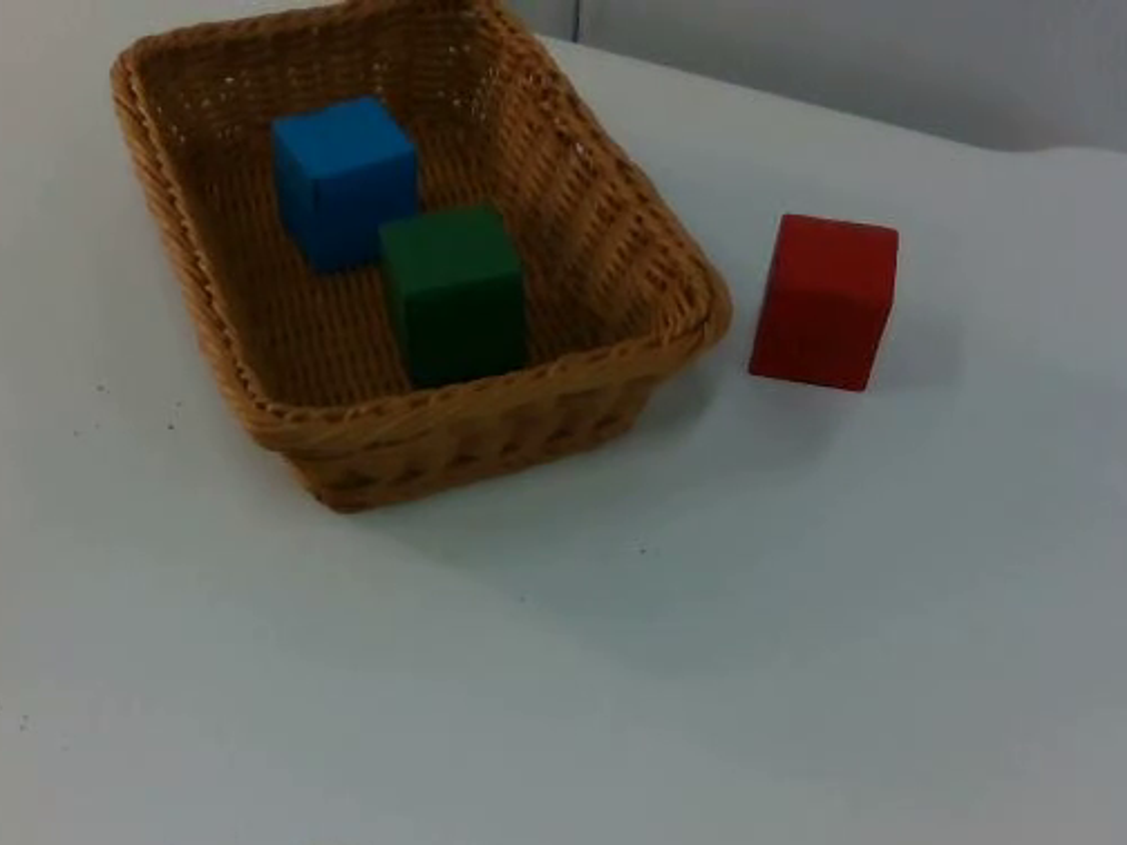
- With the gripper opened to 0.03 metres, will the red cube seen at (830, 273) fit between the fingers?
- no
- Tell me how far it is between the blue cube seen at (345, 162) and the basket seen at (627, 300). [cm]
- Just about 13.4 centimetres.
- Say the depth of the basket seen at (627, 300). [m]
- It's 0.562 metres away.
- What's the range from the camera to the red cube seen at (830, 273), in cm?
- Close to 54.8 centimetres.
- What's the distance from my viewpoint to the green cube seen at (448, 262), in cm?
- 53.3 centimetres or so.
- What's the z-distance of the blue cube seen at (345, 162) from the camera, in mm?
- About 580 millimetres.
